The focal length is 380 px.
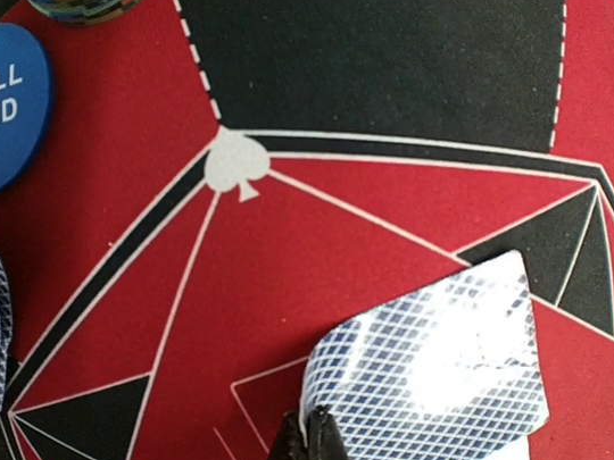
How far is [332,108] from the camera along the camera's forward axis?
0.288 feet

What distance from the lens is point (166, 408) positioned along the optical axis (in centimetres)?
9.2

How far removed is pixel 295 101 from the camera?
0.284 feet

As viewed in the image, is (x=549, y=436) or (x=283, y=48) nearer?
(x=283, y=48)

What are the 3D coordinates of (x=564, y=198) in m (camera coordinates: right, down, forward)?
(0.077, -0.010, 0.097)

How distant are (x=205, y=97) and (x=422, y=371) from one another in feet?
0.289

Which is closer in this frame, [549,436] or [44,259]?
[44,259]

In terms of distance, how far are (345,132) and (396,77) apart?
2.0cm

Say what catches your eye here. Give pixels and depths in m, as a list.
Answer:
- poker mat (273,257): 0.090 m

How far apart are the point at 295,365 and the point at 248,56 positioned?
7.7 centimetres

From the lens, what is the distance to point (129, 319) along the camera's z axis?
0.290 feet

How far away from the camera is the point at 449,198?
0.093 meters

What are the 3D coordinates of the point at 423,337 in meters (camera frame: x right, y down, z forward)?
(0.030, 0.028, 0.093)

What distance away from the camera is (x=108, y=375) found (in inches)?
3.52

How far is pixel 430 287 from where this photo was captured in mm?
94

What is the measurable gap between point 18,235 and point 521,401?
150 mm

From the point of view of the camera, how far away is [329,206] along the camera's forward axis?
90 millimetres
